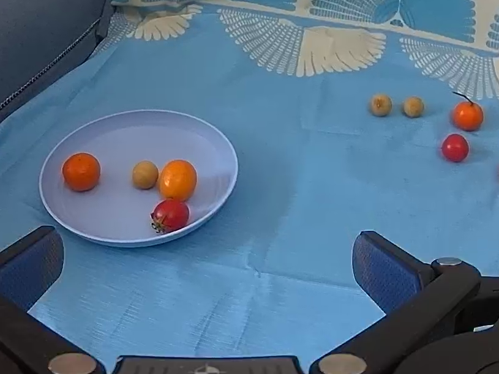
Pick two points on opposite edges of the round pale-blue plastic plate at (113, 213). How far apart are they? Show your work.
True size: about 19.2 cm
Edge pixels: (39, 178), (236, 178)
Size in the image = 236 - 39 = 197 px
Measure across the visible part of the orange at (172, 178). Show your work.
True size: about 3.5 cm
Edge pixels: (159, 176), (196, 183)
Size in the image = sqrt((196 - 159)^2 + (183 - 176)^2) = 38 px
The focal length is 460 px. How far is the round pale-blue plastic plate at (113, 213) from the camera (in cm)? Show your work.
Distance = focal length * true size / size in the image = 460 * 19.2 / 197 = 44.8 cm
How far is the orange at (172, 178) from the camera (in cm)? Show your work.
Distance = focal length * true size / size in the image = 460 * 3.5 / 38 = 42.4 cm
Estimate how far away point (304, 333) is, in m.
0.31
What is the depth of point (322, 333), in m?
0.30
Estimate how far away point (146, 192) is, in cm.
43.5
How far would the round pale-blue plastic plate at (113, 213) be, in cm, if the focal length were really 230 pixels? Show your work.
Distance = focal length * true size / size in the image = 230 * 19.2 / 197 = 22.4 cm
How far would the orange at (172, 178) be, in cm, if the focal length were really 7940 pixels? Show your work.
Distance = focal length * true size / size in the image = 7940 * 3.5 / 38 = 731.3 cm
